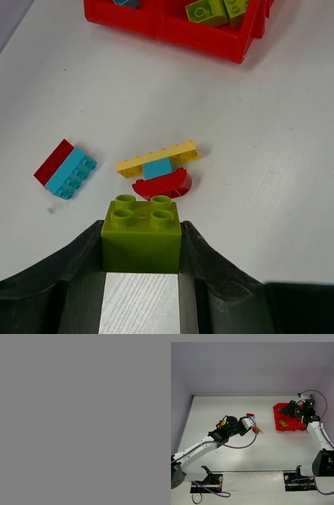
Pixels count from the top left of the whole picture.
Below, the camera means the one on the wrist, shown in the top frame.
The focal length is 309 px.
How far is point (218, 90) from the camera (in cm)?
37.4
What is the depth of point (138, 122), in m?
0.398
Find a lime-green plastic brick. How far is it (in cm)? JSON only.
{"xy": [140, 240], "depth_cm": 12.0}
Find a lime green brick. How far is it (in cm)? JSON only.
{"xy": [140, 224], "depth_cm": 12.6}
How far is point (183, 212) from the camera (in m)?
0.349
